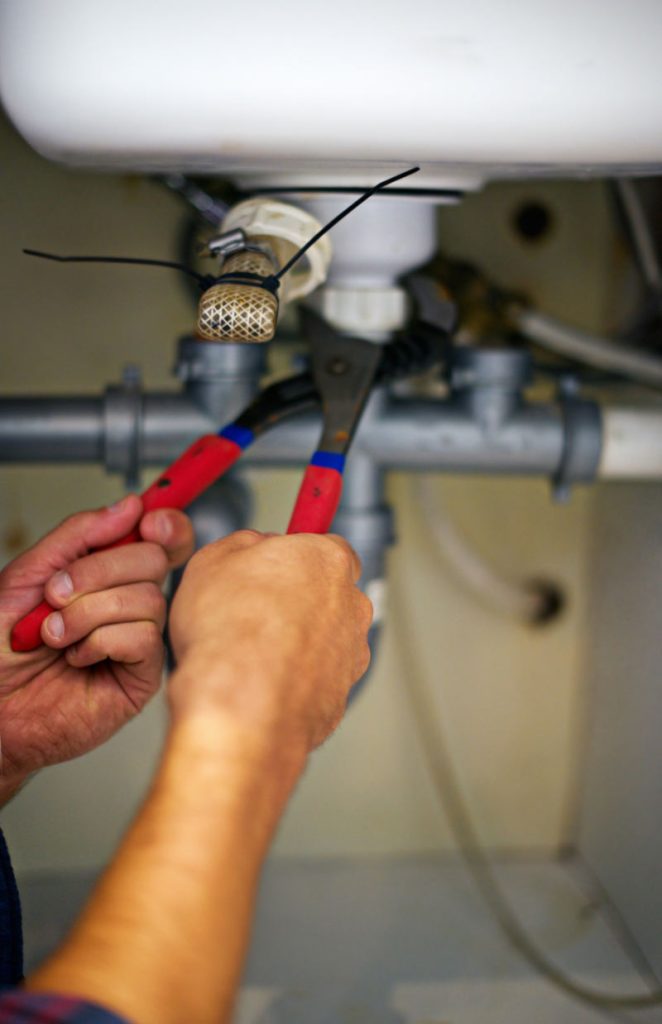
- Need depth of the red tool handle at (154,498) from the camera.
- 0.626 metres
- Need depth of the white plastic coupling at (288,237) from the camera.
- 0.618 metres
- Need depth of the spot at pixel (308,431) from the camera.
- 0.723 metres
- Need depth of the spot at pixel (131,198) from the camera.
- 0.876 metres
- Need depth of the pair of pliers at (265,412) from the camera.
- 0.666 metres
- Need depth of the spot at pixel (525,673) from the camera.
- 0.995 metres
